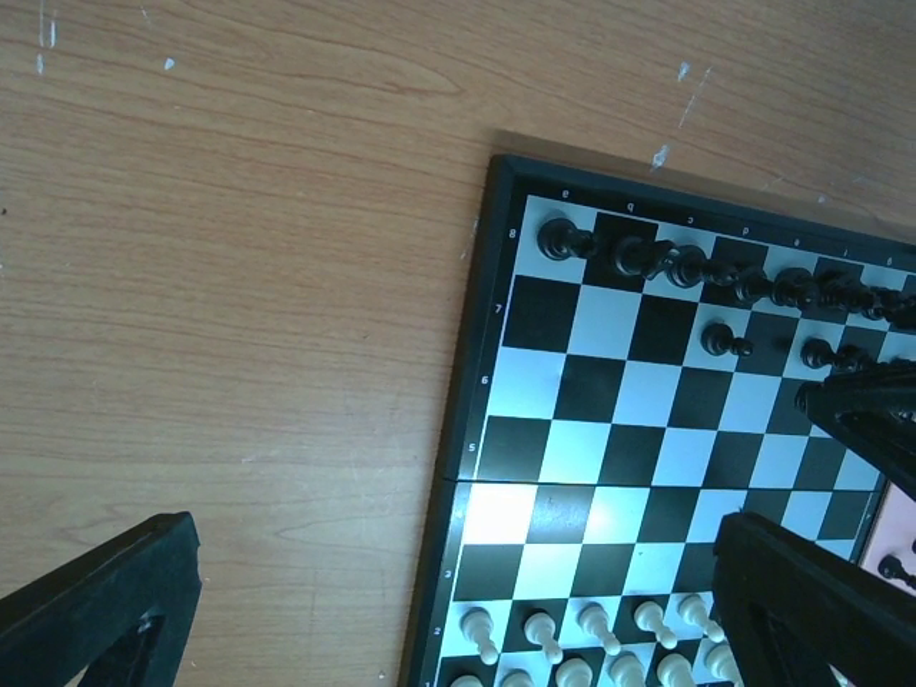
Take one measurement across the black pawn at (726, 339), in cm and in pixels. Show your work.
Physical span ≈ 2.2 cm
Edges: (701, 338), (750, 341)
Span in the image = √((750 - 701)² + (341 - 338)²) = 49 px
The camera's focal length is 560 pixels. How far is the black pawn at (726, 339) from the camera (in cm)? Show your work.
Depth = focal length · physical span / span in the image = 560 · 2.2 / 49 = 25.1 cm
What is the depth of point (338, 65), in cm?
21.3
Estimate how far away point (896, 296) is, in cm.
25.7
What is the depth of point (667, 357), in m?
0.266
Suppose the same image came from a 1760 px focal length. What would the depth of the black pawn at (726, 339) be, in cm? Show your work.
Depth = focal length · physical span / span in the image = 1760 · 2.2 / 49 = 79.0 cm
